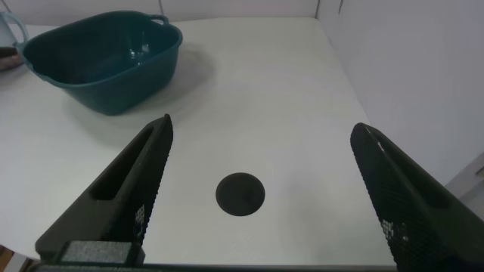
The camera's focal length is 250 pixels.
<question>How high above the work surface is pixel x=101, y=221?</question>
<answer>Its height is 19.2 centimeters.</answer>
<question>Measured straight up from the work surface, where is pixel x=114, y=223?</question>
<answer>Its height is 19.1 centimeters.</answer>
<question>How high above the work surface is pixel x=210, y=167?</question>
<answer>Its height is 0.0 centimeters.</answer>
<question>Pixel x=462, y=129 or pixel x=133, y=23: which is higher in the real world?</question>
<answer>It's pixel x=462, y=129.</answer>
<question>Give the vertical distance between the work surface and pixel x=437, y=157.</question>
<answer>Its height is 6.2 centimeters.</answer>
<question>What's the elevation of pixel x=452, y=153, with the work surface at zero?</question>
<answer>Its height is 7.8 centimeters.</answer>
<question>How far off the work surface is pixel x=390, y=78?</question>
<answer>Its height is 7.2 centimeters.</answer>
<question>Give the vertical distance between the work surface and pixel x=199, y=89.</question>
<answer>Its height is 0.0 centimeters.</answer>
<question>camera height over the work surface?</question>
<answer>It's 25.9 centimeters up.</answer>
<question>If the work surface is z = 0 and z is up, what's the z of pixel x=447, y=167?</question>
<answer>Its height is 6.5 centimeters.</answer>
